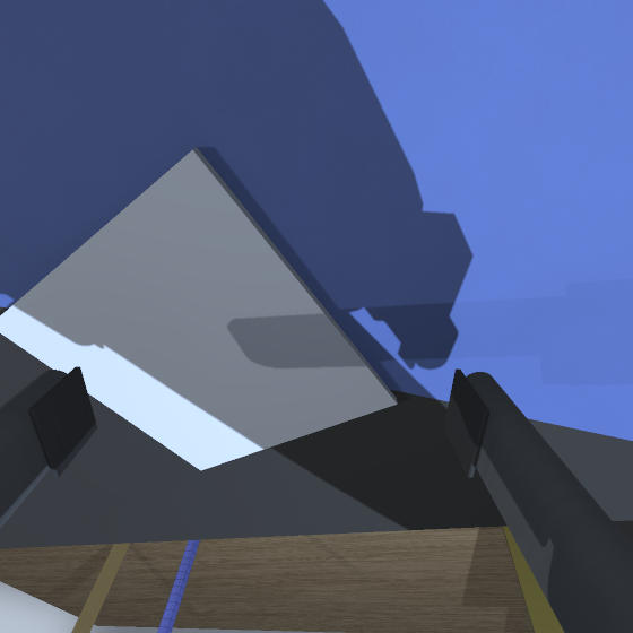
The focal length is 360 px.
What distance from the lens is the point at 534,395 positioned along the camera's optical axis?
0.125m

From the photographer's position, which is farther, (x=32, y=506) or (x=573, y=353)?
(x=32, y=506)

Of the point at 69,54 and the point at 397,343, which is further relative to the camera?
the point at 397,343

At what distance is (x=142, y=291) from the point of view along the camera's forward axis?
0.358 ft

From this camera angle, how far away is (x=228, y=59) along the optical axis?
2.92 inches

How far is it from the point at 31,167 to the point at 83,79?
0.029 m

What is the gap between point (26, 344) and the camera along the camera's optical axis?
12.8cm

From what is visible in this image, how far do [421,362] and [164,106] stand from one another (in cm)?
10.1

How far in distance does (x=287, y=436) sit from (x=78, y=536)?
0.202 m

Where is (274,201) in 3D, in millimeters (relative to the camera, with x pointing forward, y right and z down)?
(92, -11, -29)

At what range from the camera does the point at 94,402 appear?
15.1cm

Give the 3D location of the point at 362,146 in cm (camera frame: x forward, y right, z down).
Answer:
(8.2, 1.0, -3.8)

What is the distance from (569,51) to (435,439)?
0.412 feet

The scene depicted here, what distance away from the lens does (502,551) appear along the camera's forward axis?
7.125 ft

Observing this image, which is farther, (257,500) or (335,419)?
(257,500)

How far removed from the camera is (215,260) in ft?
0.330

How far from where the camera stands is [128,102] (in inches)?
3.18
